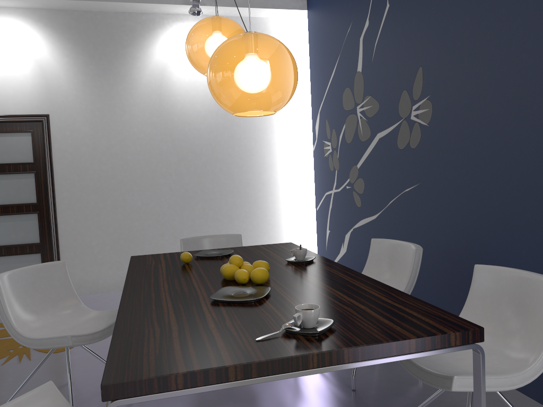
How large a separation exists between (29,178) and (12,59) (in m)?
1.29

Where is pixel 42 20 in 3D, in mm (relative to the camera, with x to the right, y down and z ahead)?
(-2506, -1996, 5138)

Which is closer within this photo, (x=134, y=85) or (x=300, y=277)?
(x=300, y=277)

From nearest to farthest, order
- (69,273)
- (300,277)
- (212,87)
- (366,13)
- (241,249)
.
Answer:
(212,87)
(300,277)
(241,249)
(366,13)
(69,273)

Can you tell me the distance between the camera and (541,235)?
2.42 metres

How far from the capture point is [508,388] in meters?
1.77

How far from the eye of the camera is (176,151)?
5.56m

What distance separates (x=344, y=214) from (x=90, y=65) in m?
3.27

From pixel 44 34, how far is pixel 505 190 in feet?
16.0

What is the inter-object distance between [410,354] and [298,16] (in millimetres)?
5167

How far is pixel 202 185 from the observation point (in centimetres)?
567

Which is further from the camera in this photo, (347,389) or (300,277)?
(347,389)

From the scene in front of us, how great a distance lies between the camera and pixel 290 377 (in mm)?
1303

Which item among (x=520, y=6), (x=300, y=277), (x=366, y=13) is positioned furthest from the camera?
(x=366, y=13)

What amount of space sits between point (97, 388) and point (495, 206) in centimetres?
266

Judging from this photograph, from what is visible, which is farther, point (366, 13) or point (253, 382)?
point (366, 13)

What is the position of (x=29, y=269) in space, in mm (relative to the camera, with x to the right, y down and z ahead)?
(-1444, 394, 2806)

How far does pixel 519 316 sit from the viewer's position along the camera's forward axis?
204 centimetres

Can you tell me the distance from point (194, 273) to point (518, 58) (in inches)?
81.3

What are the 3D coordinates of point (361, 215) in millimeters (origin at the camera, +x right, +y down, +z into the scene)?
(858, 119, 4487)

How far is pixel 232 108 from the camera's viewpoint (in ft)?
5.85

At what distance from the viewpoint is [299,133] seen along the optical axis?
594cm

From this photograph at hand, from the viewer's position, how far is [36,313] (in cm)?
274
